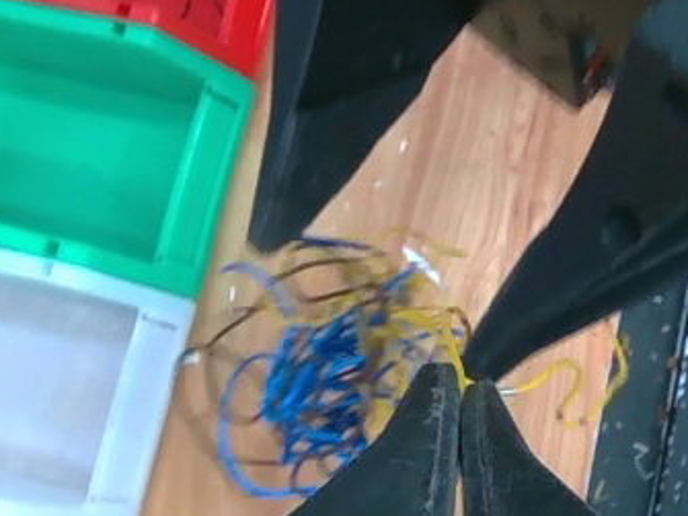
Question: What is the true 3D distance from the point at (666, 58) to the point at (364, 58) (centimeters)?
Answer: 9.2 centimeters

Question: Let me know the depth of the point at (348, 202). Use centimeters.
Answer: 50.4 centimeters

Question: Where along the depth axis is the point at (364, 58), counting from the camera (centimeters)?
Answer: 19.9 centimeters

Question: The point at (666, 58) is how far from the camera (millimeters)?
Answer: 118 millimeters

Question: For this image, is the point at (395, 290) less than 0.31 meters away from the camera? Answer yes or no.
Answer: No

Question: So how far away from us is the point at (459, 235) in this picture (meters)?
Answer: 0.492 meters

